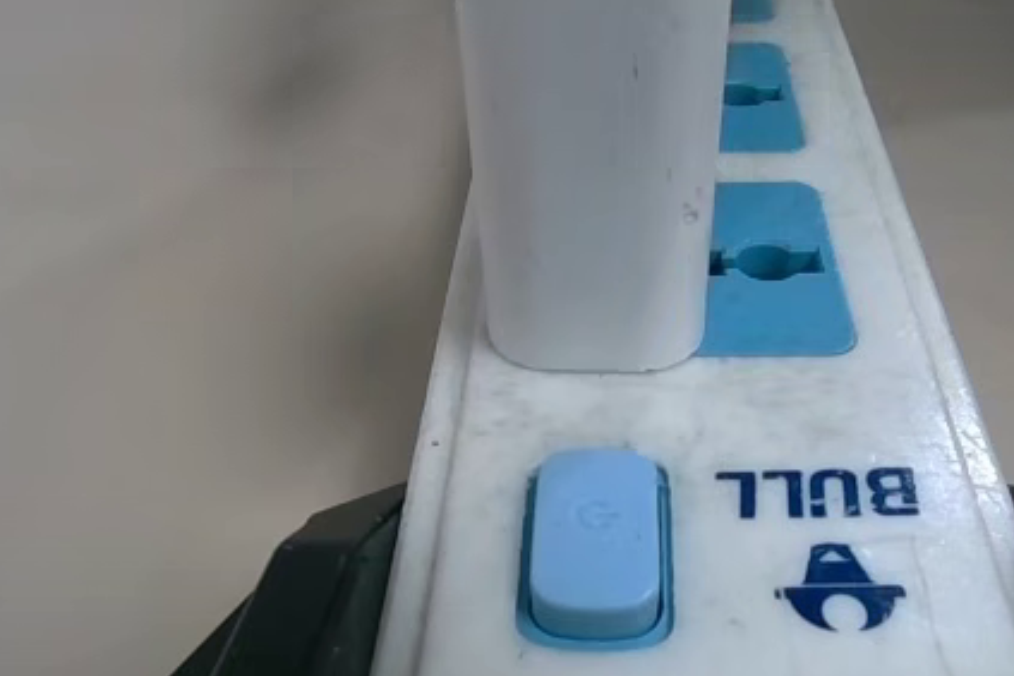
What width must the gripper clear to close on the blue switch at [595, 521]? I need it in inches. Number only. 0.5
